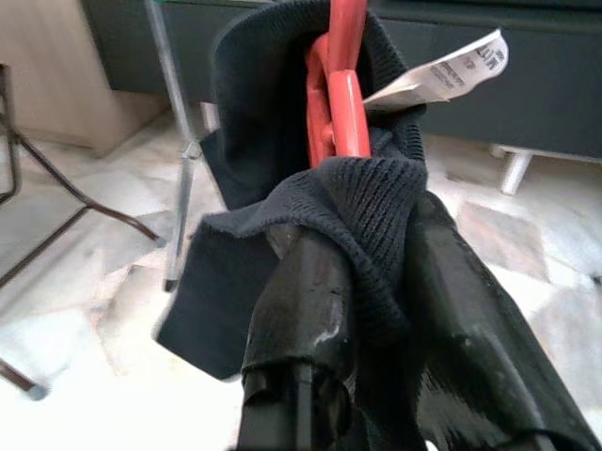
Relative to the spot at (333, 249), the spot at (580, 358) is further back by 78 centimeters.
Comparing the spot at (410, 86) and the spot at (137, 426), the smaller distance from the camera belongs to the spot at (410, 86).
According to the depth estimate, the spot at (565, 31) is 88 centimeters from the camera.
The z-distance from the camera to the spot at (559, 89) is 95 centimeters.
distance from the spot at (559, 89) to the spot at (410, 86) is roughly 110 centimeters
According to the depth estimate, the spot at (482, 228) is 114 centimeters from the camera.
